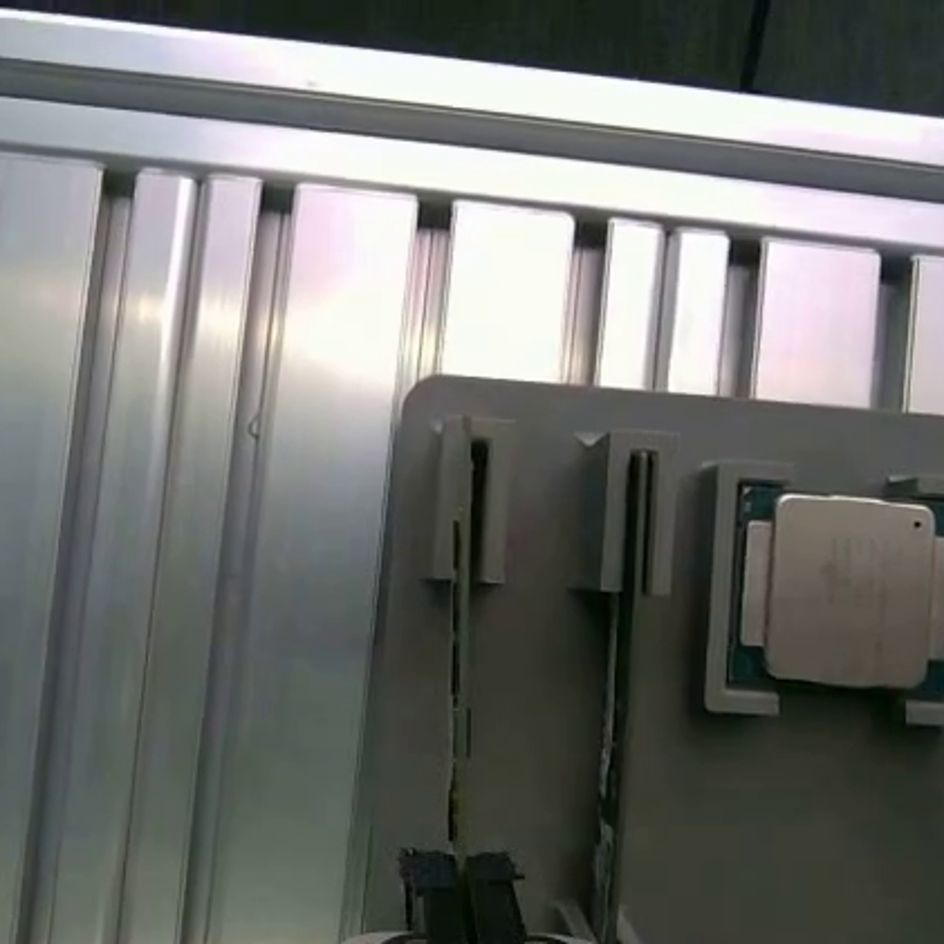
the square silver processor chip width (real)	3.8 cm
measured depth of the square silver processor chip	20.1 cm
